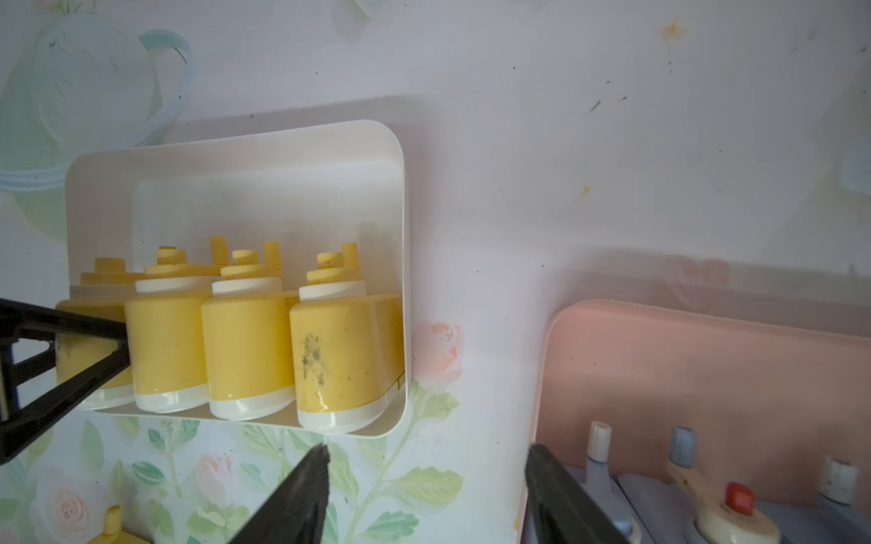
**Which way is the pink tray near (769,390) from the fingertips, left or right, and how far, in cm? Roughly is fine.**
Right by 21 cm.

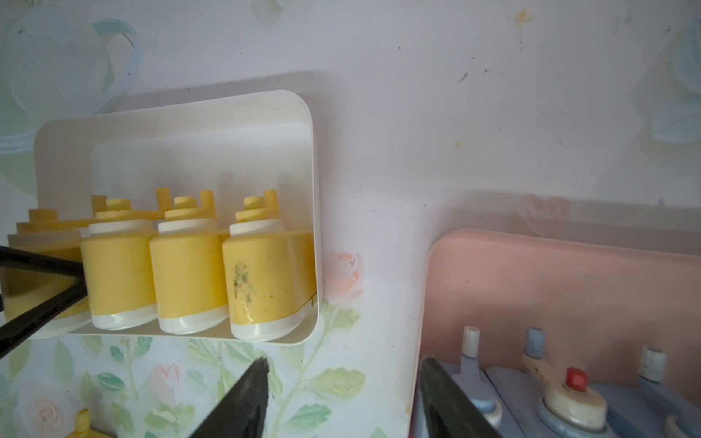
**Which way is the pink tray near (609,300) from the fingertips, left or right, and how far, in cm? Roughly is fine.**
Right by 21 cm.

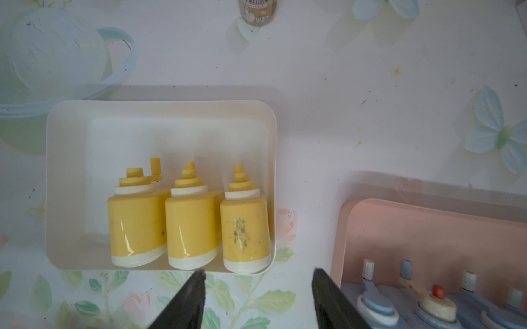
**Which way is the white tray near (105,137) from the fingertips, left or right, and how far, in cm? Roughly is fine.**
Left by 21 cm.

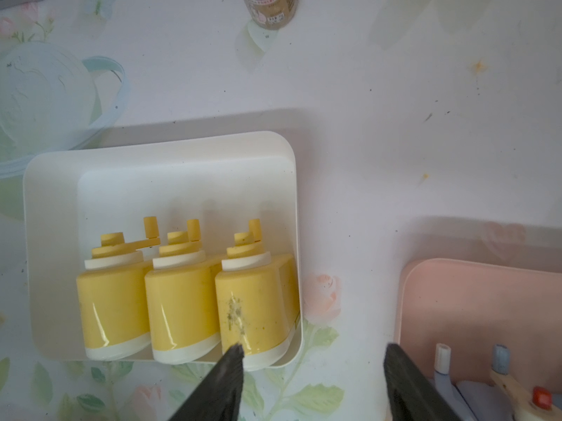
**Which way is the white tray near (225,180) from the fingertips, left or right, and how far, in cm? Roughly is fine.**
Left by 9 cm.

